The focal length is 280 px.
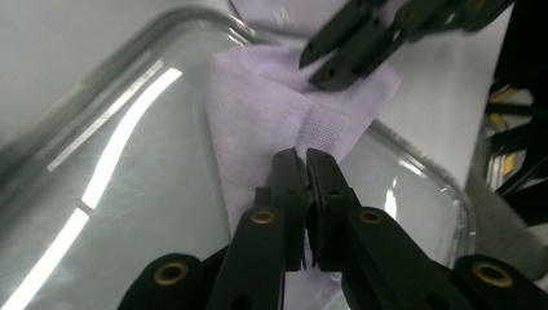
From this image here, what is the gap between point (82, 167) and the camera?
0.350ft

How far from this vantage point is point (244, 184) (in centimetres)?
10.5

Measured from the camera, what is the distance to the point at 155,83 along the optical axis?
12.7 centimetres

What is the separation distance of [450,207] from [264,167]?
0.123m

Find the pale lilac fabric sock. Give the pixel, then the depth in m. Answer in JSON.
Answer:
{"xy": [259, 110], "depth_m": 0.109}

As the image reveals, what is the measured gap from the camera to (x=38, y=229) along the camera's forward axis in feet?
0.317

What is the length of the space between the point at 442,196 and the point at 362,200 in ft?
0.185

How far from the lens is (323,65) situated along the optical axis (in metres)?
0.117

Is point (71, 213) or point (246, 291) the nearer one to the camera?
point (246, 291)

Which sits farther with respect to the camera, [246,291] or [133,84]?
[133,84]

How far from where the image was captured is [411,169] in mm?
164

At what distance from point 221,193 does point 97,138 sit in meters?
0.054

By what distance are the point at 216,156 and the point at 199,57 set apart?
0.056m

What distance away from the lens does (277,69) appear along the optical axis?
12.6 cm

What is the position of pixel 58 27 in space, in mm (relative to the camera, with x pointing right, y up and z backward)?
(-93, 55, -120)

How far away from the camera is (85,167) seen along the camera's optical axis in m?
0.107

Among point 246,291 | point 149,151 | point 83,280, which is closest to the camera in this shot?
point 246,291

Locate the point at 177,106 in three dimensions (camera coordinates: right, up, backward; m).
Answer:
(-0.044, 0.022, -0.127)
